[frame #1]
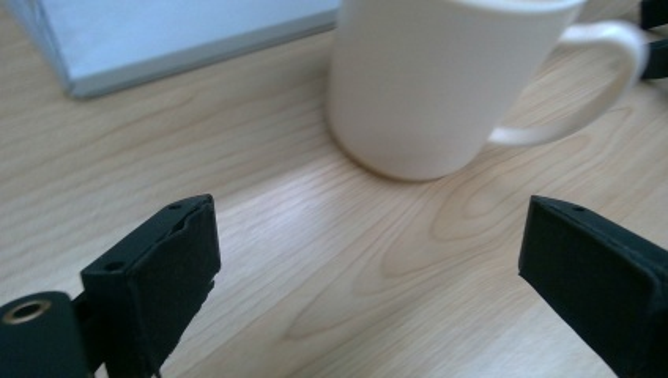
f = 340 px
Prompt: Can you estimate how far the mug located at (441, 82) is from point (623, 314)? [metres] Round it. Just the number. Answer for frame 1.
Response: 0.08

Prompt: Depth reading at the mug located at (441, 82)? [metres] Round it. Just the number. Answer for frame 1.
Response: 0.12

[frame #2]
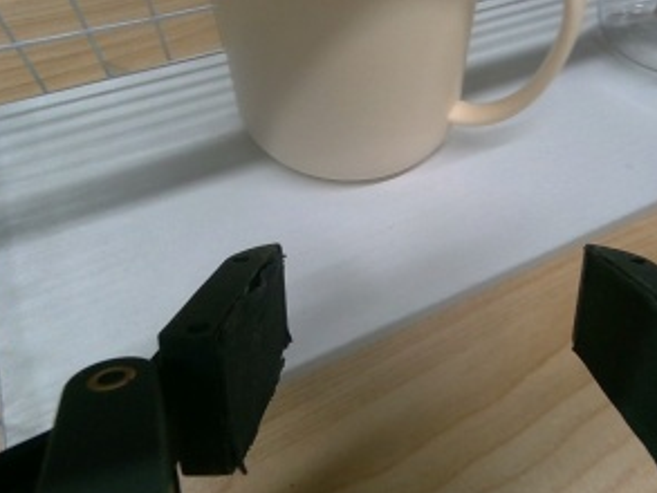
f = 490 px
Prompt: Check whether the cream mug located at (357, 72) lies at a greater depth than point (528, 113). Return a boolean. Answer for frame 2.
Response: False

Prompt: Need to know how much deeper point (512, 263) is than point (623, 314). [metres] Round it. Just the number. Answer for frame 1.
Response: 0.09

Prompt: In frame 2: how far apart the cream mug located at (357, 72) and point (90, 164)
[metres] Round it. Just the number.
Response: 0.11

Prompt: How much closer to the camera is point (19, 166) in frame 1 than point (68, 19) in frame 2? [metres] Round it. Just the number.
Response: 0.12

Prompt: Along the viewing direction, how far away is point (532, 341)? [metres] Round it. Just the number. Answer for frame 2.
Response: 0.16

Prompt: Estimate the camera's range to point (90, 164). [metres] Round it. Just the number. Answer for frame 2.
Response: 0.19

